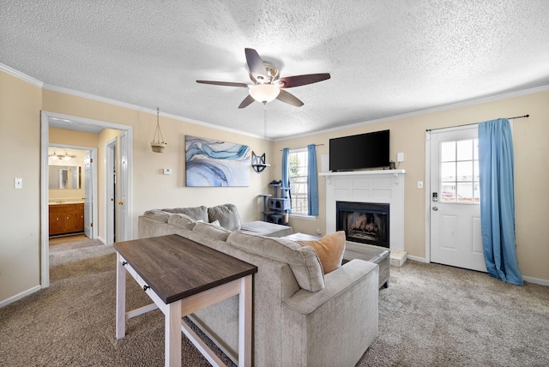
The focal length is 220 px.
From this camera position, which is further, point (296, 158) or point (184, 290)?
point (296, 158)

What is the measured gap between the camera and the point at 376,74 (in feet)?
8.11

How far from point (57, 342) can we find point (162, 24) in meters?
2.62

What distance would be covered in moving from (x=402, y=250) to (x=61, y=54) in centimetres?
516

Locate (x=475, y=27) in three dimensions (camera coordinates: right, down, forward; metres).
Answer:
(1.59, -1.23, 1.75)

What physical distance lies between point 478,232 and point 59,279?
5.69 metres

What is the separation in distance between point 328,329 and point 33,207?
11.2 ft

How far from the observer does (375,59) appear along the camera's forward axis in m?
2.19

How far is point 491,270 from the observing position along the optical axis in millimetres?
2969

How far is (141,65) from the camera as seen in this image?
2.31m

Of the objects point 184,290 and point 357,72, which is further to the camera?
point 357,72

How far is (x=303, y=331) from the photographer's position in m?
1.10

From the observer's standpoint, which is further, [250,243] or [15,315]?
[15,315]

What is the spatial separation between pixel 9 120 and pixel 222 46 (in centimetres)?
243

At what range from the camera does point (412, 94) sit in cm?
303

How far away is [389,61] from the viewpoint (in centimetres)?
221

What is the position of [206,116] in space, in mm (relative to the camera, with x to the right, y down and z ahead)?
(-1228, -1212, 3986)

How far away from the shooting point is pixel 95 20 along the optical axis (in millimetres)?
1672

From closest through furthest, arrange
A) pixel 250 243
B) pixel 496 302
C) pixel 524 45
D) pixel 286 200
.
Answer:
pixel 250 243
pixel 524 45
pixel 496 302
pixel 286 200

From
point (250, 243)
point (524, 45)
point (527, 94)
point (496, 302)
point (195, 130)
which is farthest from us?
point (195, 130)

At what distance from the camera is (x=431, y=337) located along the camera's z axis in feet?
5.99

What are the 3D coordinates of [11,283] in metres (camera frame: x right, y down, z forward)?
(-2.77, 1.05, 2.33)

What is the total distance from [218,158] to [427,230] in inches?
156
